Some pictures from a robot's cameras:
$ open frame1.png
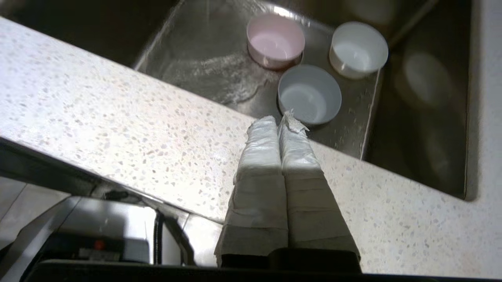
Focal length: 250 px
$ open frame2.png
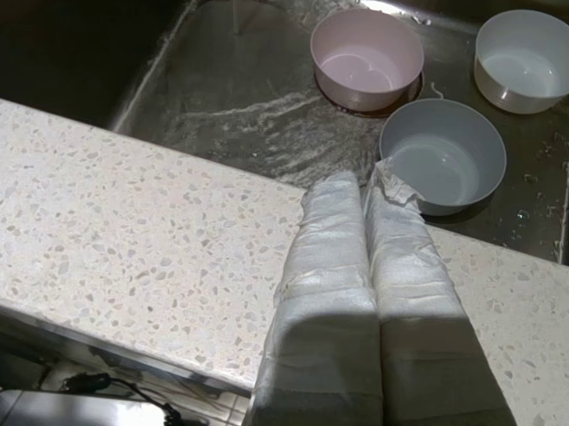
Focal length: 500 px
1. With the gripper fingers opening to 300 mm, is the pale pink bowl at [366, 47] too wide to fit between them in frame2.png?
no
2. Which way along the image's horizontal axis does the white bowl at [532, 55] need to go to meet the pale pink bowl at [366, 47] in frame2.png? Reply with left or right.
left
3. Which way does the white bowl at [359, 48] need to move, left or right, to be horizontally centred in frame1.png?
left
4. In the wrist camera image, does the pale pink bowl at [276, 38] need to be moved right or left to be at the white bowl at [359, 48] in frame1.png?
right
